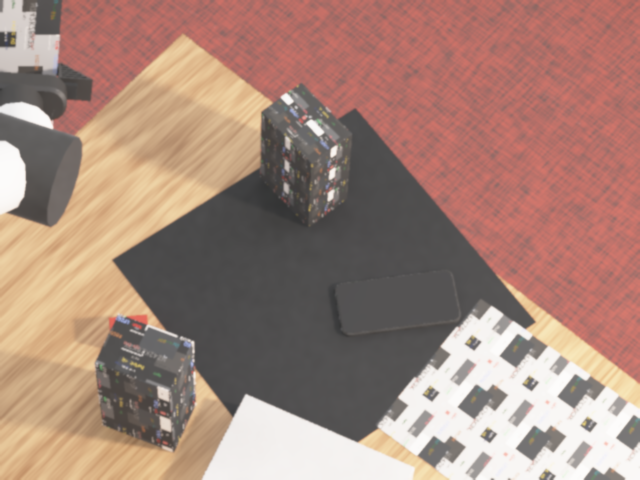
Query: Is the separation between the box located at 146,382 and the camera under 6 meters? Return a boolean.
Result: True
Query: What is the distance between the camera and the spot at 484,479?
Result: 2.76 meters
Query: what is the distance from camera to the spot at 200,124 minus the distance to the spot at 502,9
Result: -1.13 meters
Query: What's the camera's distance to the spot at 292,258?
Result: 2.88 meters
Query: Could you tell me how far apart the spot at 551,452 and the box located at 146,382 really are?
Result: 0.50 meters
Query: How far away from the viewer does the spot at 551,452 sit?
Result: 2.77 meters
